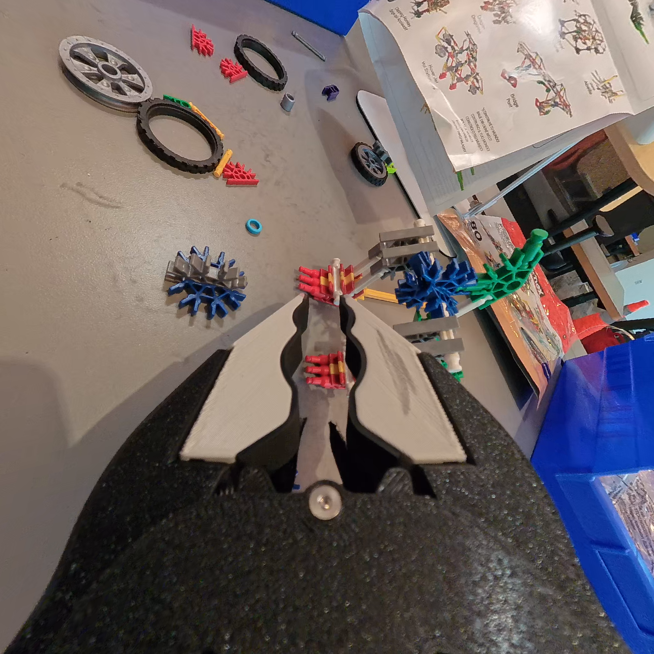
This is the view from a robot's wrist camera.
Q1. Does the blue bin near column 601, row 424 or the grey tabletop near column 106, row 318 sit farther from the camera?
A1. The blue bin

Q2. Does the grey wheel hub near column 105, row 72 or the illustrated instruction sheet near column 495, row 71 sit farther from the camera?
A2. The illustrated instruction sheet

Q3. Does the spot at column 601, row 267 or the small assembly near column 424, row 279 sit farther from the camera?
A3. The spot at column 601, row 267

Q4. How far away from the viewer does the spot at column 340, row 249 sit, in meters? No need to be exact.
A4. 0.21 meters

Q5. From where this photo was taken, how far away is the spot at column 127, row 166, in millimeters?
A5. 140 millimeters

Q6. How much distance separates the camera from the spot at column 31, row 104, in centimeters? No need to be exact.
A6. 12 centimeters

